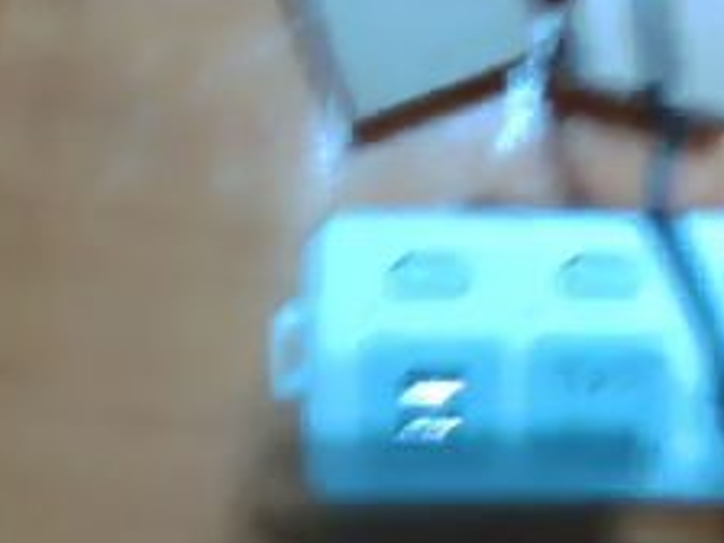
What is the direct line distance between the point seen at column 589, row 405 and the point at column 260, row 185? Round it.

4 inches

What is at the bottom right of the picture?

It is a light blue plastic box-like object with rounded corners and recessed squares on its face.

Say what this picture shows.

A blurry close-up of a light blue, box-like plastic object with a small loop on its left side, resting on a tan surface.

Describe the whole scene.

A bright light blue plastic object with two recessed square sections sits on a tan, wood-like surface. Behind it are pale panels with dark reddish-brown lower edges, and a dark cord-like strip runs down the right side. The image is quite blurry, with bare surface on the left.

